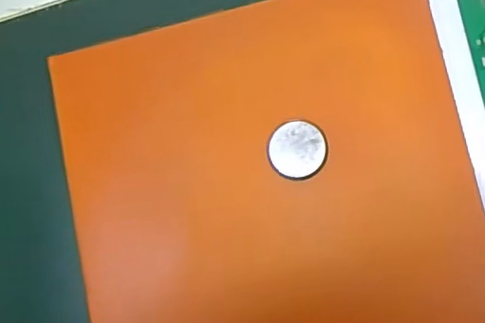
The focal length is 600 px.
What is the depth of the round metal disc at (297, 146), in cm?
29.7
